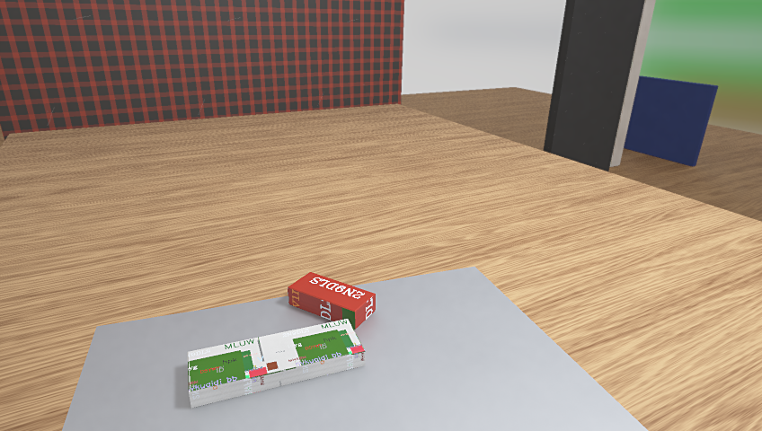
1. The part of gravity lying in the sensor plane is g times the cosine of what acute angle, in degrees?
23 deg
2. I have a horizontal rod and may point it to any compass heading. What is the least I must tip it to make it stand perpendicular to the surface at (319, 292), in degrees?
89 deg
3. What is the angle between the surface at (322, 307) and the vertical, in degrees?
0 deg
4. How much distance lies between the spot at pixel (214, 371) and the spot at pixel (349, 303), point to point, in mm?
121 mm
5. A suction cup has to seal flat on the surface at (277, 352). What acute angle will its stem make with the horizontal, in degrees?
90 deg
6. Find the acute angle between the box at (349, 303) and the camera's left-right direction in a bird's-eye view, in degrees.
30 deg
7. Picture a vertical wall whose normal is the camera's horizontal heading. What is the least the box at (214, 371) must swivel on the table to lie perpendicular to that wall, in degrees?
68 deg
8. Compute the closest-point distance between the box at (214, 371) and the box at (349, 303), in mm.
7 mm
